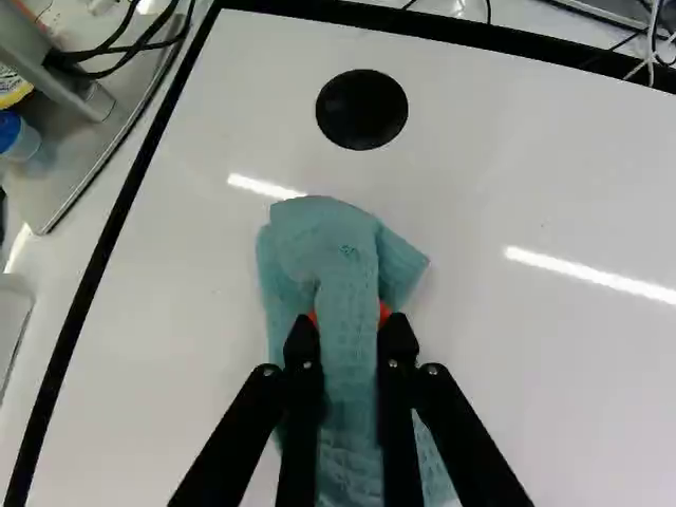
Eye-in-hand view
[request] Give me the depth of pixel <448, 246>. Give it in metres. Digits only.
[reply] 0.215
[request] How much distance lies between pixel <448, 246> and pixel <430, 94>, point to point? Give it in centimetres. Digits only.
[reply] 15.2
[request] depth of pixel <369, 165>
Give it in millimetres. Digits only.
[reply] 232
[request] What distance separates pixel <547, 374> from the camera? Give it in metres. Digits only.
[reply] 0.193
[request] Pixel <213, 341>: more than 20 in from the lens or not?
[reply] no
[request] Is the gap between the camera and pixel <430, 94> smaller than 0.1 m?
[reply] no
